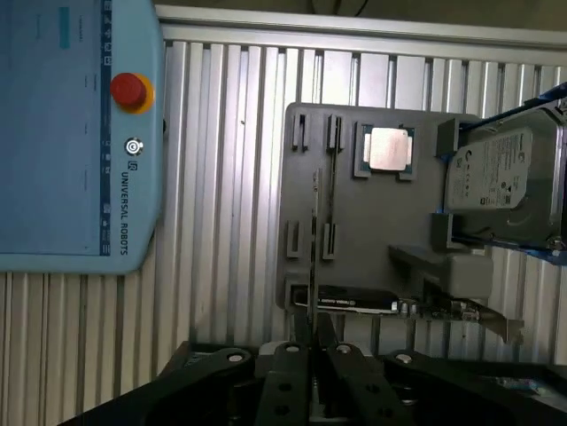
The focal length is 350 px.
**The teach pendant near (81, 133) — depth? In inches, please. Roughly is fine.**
It's 13 in away.

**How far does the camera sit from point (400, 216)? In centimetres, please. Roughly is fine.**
That's 37 cm.

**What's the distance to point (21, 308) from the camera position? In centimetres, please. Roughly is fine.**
Depth: 37 cm.

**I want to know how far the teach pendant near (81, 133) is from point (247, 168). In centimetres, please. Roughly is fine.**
Around 16 cm.

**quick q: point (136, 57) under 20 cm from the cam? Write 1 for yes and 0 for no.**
0

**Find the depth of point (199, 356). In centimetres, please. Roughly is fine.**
That's 35 cm.

